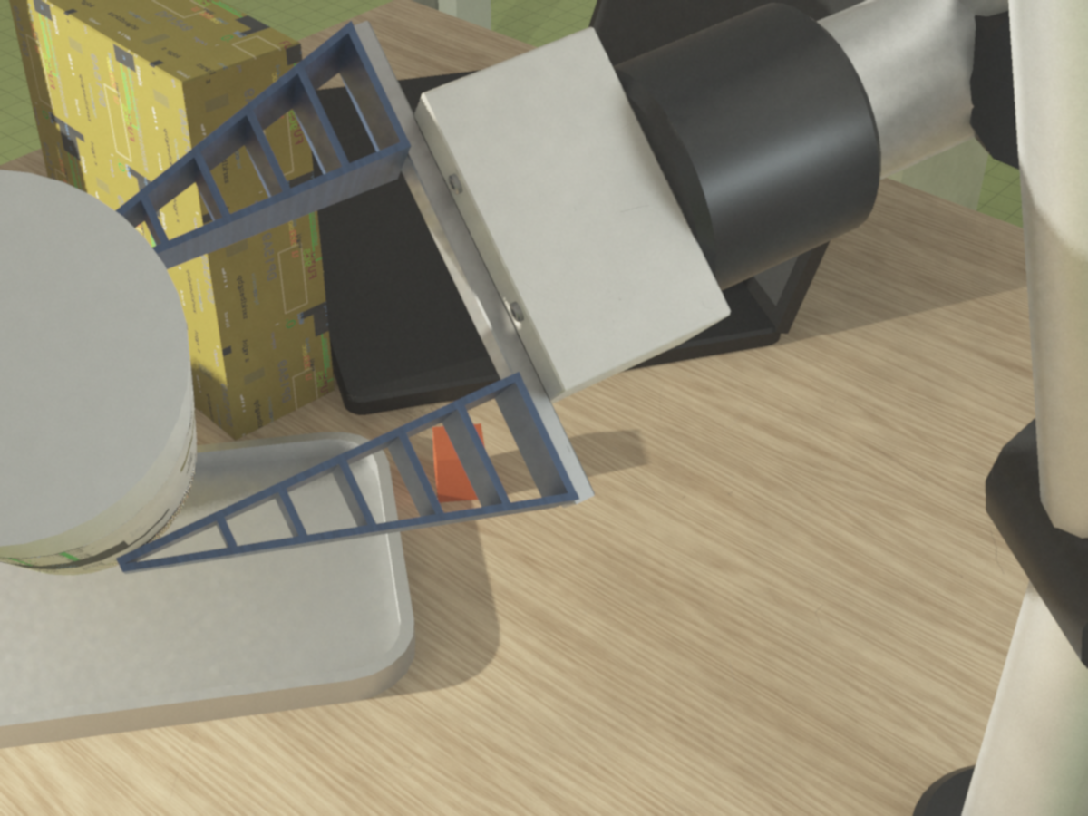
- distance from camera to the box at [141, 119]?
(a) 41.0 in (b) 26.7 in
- b
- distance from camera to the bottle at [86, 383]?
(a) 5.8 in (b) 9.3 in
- b
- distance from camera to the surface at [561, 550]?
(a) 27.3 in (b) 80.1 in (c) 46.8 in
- a
